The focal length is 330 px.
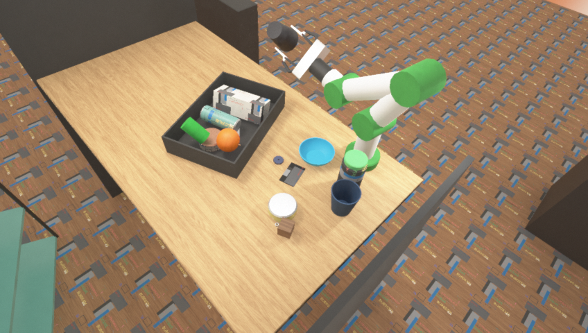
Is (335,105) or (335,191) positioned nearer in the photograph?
(335,191)

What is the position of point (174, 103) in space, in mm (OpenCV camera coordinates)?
(-450, -236, 1237)

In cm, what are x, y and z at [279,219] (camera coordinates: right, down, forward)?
(-4.0, 15.1, 93.5)

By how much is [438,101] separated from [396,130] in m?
0.537

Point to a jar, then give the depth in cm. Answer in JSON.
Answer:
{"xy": [353, 166], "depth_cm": 91.2}

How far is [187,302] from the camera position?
5.189 feet

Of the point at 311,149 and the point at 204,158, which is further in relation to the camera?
the point at 311,149

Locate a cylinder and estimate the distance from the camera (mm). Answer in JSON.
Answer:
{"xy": [195, 130], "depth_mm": 1025}

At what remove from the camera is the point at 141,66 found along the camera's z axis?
4.485 feet

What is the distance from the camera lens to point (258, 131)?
1.077 meters

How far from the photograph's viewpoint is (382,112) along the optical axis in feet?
2.909

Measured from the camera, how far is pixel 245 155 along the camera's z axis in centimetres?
103.9

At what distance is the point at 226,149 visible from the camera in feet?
3.410

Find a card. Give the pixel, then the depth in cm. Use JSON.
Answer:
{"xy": [292, 174], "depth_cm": 106.1}

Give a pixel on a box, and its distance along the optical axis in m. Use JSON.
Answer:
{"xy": [240, 104], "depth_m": 1.147}

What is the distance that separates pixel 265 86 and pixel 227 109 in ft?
0.545

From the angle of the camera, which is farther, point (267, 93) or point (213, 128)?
point (267, 93)

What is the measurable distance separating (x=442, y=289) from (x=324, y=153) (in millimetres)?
1105

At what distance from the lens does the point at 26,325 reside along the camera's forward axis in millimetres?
1468

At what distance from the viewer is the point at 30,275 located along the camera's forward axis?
160.3 cm

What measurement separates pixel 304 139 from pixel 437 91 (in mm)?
489
